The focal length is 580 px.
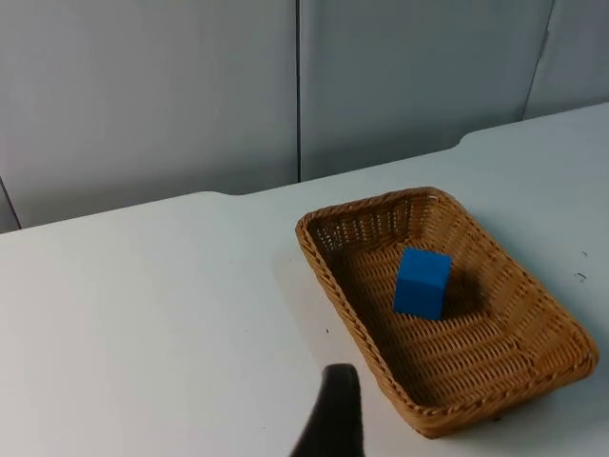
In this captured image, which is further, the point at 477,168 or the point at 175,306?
the point at 477,168

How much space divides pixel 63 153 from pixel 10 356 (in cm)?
27.7

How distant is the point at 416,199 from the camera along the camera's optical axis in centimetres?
69.6

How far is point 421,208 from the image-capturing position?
701 mm

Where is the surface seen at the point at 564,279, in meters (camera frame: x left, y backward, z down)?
(-0.294, -0.675, 0.047)

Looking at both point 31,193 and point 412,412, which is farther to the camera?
point 31,193

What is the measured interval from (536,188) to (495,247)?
0.242 meters

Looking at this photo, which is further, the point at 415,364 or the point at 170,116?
the point at 170,116

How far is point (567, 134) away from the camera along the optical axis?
36.19 inches

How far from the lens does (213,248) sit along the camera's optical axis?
0.716 meters

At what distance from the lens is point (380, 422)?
1.751ft

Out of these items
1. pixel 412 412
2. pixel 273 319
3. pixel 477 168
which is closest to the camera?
pixel 412 412

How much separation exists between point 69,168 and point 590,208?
68.5 cm

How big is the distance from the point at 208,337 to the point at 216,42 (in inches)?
14.12

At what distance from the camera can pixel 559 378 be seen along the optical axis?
49.0 cm

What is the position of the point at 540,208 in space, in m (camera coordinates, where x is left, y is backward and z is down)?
(-0.307, -0.777, -0.041)

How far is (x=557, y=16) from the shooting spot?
87.8cm

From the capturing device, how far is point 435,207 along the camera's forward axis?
69.4 cm

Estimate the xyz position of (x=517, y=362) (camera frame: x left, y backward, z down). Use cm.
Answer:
(-20.1, -56.7, 11.9)

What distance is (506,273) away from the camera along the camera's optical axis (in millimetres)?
599

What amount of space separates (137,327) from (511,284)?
39.0cm

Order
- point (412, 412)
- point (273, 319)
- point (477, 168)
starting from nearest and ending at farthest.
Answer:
point (412, 412)
point (273, 319)
point (477, 168)

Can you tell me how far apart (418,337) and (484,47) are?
493 millimetres
